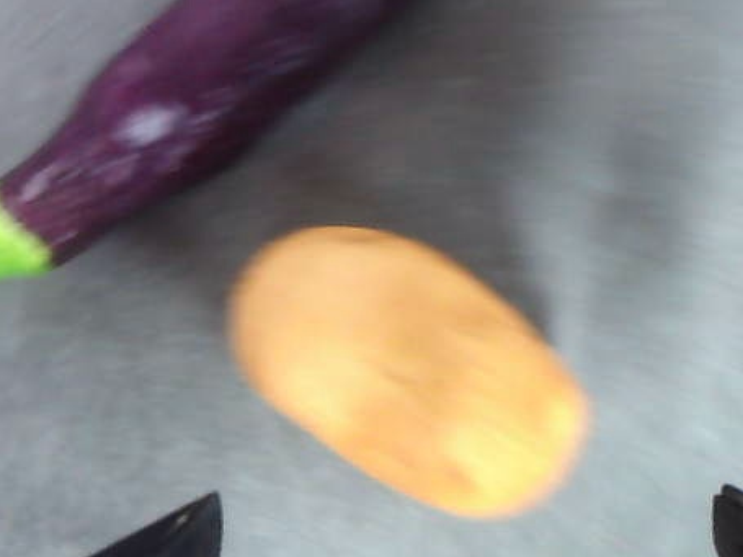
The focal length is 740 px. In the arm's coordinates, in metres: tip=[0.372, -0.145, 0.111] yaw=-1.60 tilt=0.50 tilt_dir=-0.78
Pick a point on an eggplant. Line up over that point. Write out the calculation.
Eggplant: at (240, 48)
Going straight down, the gripper lands at: (406, 480)
Gap right in the picture ≈ -0.035 m
Gap up in the picture ≈ 0.101 m
Picture right, in the arm's axes = (cos(yaw), sin(yaw)) = (cos(-1.60), sin(-1.60)) = (-0.029, -1.000)
Picture up, in the arm's axes = (-sin(yaw), cos(yaw)) = (1.000, -0.029)
Move = gap right × picture right + gap up × picture up = -0.035 × (-0.029, -1.000) + 0.101 × (1.000, -0.029) = (0.102, 0.032) m
New position = tip + move = (0.372, -0.145) + (0.102, 0.032) = (0.474, -0.113) m
Distance to move = √(0.102² + 0.032²) = 0.107 m
Lined up before the move (within 0.02 m)? 0.107 ≥ 0.02, so no
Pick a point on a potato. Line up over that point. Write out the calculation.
Potato: at (364, 334)
Going straight down, the gripper lands at: (406, 480)
Gap right in the picture ≈ -0.010 m
Gap up in the picture ≈ 0.034 m
Picture right, in the arm's axes = (cos(yaw), sin(yaw)) = (cos(-1.60), sin(-1.60)) = (-0.029, -1.000)
Picture up, in the arm's axes = (-sin(yaw), cos(yaw)) = (1.000, -0.029)
Move = gap right × picture right + gap up × picture up = -0.010 × (-0.029, -1.000) + 0.034 × (1.000, -0.029) = (0.034, 0.009) m
New position = tip + move = (0.372, -0.145) + (0.034, 0.009) = (0.406, -0.136) m
Distance to move = √(0.034² + 0.009²) = 0.035 m
Lined up before the move (within 0.02 m)? 0.035 ≥ 0.02, so no
